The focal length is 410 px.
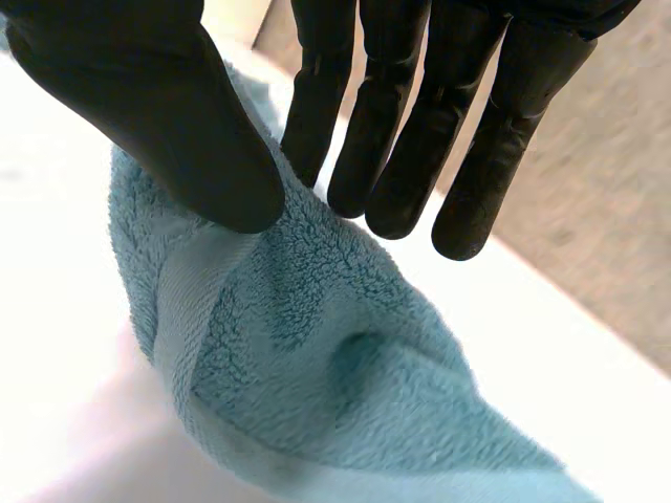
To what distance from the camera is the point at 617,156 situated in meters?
0.623

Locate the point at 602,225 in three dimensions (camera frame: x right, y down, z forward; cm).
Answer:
(42.8, -3.5, 64.7)

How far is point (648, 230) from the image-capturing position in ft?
2.020

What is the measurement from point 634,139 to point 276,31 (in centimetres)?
74.3

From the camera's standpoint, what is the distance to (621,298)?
0.648m

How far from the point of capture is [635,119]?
603 mm

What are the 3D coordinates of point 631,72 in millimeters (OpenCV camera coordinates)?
(438, -256, 598)

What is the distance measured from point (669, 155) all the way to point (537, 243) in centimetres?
21.7

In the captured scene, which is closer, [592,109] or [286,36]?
[592,109]

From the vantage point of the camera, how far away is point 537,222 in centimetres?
70.0

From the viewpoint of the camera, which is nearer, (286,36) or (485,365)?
(485,365)

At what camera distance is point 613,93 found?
613mm

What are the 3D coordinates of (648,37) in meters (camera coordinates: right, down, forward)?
(0.449, -0.299, 0.581)

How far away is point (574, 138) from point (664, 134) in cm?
11.3

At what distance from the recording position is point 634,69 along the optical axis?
0.595 m

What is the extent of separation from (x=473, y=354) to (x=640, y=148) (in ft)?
1.635

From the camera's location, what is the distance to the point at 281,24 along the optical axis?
92.6cm

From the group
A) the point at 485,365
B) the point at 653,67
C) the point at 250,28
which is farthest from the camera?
the point at 250,28

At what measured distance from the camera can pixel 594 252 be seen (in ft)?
2.160

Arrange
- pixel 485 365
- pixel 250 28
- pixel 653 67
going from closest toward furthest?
pixel 485 365
pixel 653 67
pixel 250 28

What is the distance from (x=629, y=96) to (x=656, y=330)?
356mm

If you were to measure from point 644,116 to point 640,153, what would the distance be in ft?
0.172
